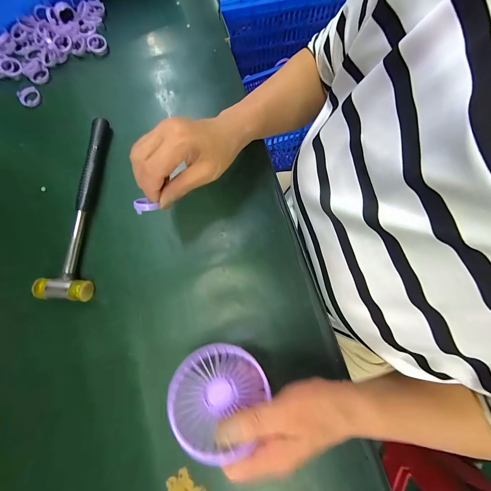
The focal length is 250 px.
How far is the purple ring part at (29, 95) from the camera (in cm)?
35.1
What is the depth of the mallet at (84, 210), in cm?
31.4
